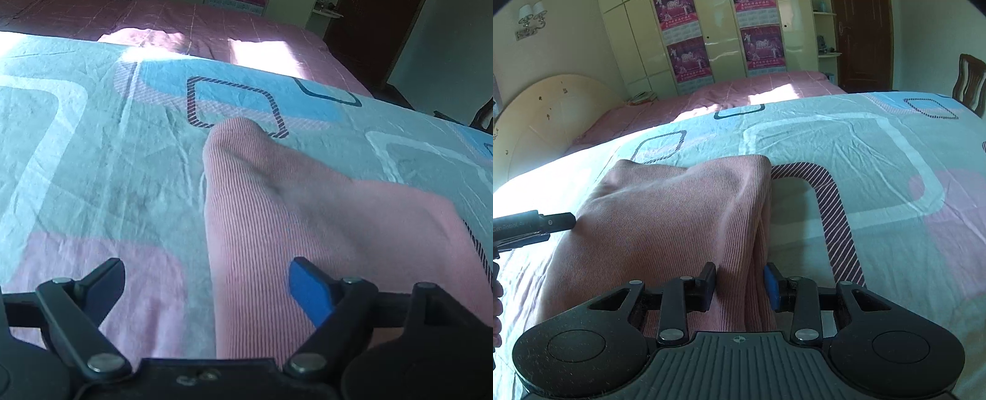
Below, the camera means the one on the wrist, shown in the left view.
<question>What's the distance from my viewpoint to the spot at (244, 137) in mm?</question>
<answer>249 mm</answer>
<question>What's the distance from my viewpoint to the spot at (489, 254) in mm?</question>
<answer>321 mm</answer>
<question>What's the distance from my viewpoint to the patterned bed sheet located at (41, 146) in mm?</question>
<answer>236 mm</answer>
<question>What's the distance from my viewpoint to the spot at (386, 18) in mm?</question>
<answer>2668 mm</answer>
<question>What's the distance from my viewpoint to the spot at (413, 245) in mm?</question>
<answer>246 mm</answer>
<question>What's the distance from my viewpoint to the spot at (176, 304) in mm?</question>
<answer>184 mm</answer>
